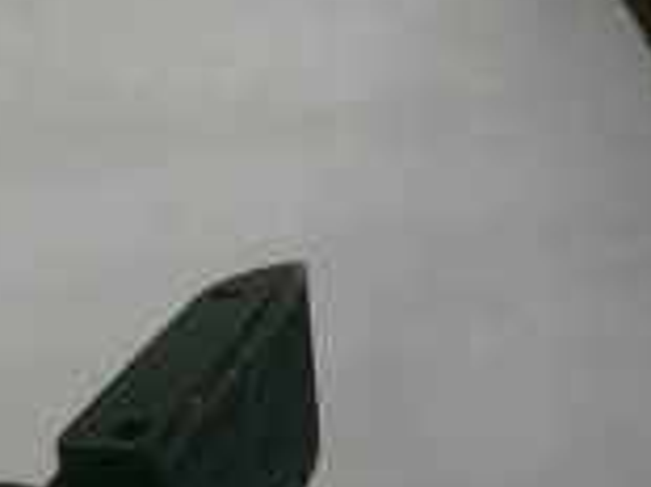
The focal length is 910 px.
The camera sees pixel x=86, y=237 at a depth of 223 mm.
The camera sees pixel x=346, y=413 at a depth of 188 mm.
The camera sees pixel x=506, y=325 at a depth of 199 mm.
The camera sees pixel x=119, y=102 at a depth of 252 mm.
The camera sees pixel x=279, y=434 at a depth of 92 mm.
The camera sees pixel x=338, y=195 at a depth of 228 mm.
